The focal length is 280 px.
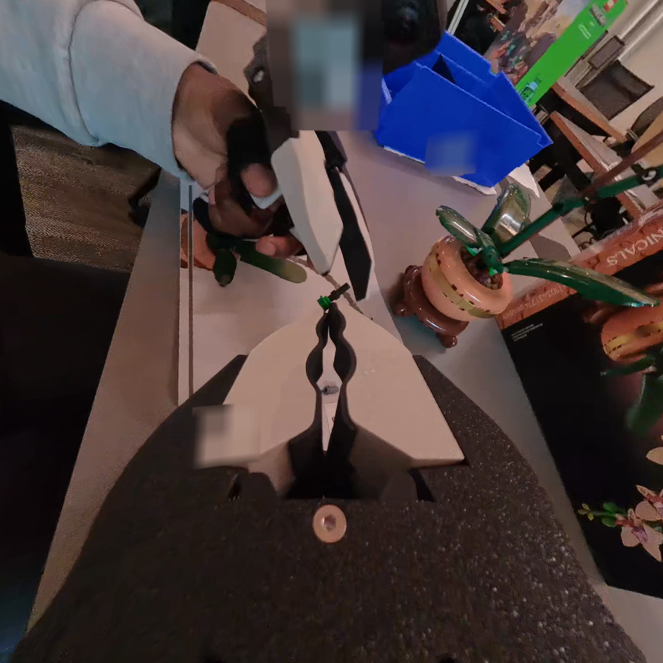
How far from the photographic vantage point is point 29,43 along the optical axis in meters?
0.151

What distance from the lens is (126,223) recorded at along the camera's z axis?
954 millimetres

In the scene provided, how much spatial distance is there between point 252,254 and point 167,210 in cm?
7.2

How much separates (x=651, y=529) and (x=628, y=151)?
8.825ft

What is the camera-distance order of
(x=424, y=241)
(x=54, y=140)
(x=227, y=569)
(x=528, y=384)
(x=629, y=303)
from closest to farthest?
1. (x=227, y=569)
2. (x=629, y=303)
3. (x=528, y=384)
4. (x=424, y=241)
5. (x=54, y=140)

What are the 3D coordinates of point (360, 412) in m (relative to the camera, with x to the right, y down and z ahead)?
(0.008, 0.022, 0.075)

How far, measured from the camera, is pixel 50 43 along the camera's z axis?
0.491 ft

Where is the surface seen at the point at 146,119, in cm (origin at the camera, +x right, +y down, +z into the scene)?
(-11.1, -12.7, 16.7)

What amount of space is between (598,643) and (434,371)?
59 millimetres

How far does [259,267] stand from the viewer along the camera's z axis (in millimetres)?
229

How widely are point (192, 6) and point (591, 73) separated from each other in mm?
5553

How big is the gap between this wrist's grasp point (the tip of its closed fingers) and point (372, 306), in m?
0.128

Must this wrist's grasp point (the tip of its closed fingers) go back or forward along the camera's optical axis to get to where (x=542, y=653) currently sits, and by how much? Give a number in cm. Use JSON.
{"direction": "back", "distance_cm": 10.6}

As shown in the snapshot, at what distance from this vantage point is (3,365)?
0.231m

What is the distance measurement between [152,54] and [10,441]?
29.6cm

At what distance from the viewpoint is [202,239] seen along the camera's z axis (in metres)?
0.218

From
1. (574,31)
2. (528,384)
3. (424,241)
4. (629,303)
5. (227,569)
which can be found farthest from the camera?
(574,31)

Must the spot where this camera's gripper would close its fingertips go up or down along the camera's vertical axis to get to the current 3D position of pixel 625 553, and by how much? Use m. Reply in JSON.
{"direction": "down", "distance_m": 0.186}

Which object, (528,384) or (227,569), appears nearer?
(227,569)

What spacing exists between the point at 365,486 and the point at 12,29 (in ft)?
1.074

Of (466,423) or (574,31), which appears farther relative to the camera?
(574,31)

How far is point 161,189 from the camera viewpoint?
0.730ft

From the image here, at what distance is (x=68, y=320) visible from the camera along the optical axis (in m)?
0.266

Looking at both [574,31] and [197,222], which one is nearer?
[197,222]

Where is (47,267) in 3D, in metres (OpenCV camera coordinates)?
(-0.287, -0.065, 0.281)

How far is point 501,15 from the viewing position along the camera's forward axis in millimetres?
2798

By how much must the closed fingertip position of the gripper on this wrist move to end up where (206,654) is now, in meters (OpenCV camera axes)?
(-0.015, 0.053, -0.106)
